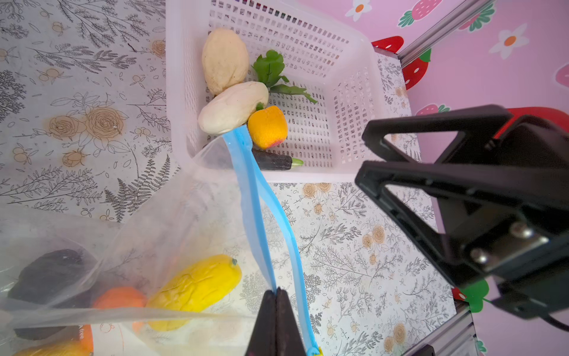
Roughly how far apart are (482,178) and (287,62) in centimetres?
38.3

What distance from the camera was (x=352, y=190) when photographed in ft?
1.459

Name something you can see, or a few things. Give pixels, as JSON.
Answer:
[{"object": "blue zipper", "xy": [249, 190]}]

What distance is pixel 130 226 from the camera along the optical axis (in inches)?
10.33

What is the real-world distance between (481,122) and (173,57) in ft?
0.902

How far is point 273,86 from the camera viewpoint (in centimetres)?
36.6

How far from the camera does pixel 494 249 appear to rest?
96mm

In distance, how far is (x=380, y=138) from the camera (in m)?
0.149

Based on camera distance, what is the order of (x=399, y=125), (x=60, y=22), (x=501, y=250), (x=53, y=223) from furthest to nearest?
(x=60, y=22) → (x=53, y=223) → (x=399, y=125) → (x=501, y=250)

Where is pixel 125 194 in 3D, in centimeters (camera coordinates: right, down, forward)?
(-20.1, 0.9, 26.7)

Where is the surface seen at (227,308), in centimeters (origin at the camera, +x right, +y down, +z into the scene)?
(-7.2, 16.8, 29.7)

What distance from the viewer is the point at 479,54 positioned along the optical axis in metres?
0.514

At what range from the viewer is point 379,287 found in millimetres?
435

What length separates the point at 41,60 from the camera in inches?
9.89

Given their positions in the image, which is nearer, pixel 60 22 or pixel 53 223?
pixel 53 223

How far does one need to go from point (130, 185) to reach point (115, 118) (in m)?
0.089

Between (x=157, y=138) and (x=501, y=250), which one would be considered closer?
(x=501, y=250)
